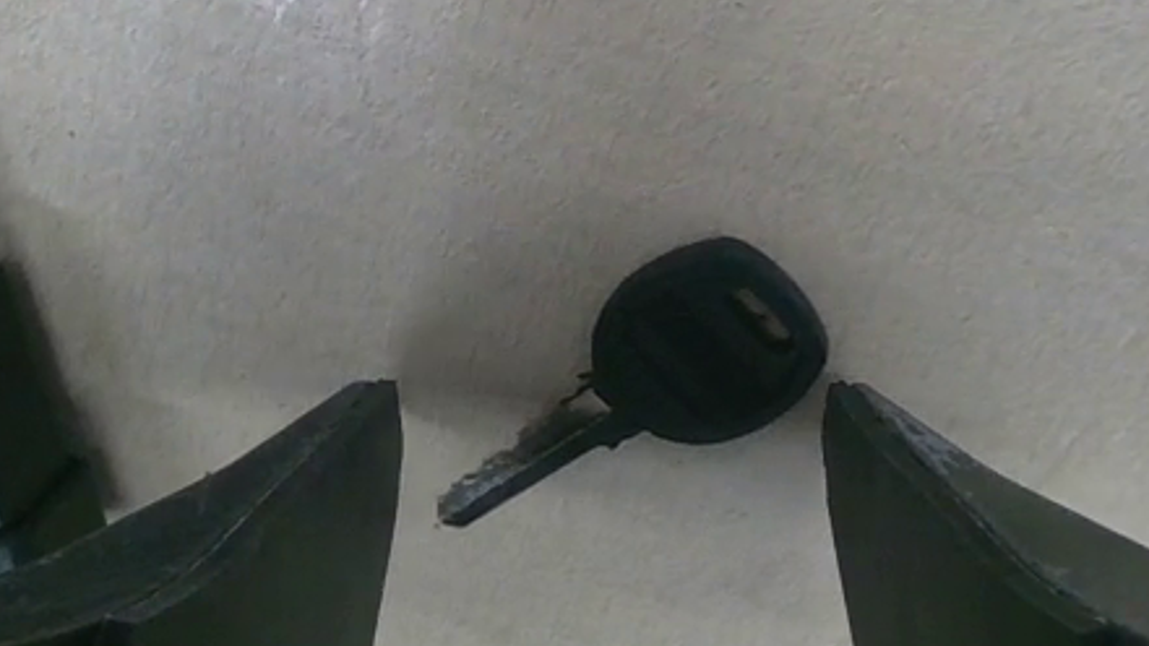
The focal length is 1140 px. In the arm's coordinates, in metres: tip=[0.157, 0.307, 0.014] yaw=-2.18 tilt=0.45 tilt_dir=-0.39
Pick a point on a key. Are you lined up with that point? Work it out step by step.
Key: at (707, 337)
Going straight down, the gripper lands at: (613, 409)
Gap right in the image ≈ 0.011 m
Gap up in the image ≈ 0.012 m
Image right, in the arm's axes = (cos(yaw), sin(yaw)) = (cos(-2.18), sin(-2.18)) = (-0.572, -0.820)
Image up, in the arm's axes = (-sin(yaw), cos(yaw)) = (0.820, -0.572)
Move = gap right · image right + gap up · image up = 0.011 · (-0.572, -0.820) + 0.012 · (0.820, -0.572) = (0.004, -0.016) m
Goal = tip + move = (0.157, 0.307) + (0.004, -0.016) = (0.161, 0.291) m
Length of the move = √(0.004² + (-0.016)²) = 0.016 m
Lined up (within 0.02 m)? 0.016 < 0.02, so yes
